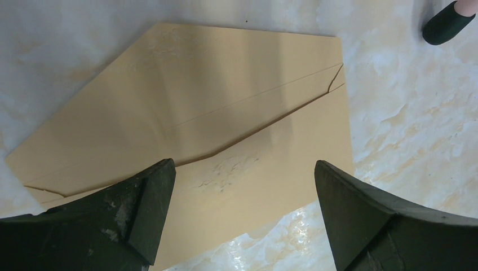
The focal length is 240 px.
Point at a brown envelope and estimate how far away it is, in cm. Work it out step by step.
Pixel: (203, 88)
Edges: (41, 201), (341, 65)
Apparent size = √((341 - 41)² + (201 - 65)²) = 329 px
Actual size ≈ 21.9 cm
Distance from the camera = focal length · actual size / apparent size = 240 · 21.9 / 329 = 16.0 cm
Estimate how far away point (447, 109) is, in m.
0.22
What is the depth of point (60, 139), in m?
0.14
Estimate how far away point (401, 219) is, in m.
0.07
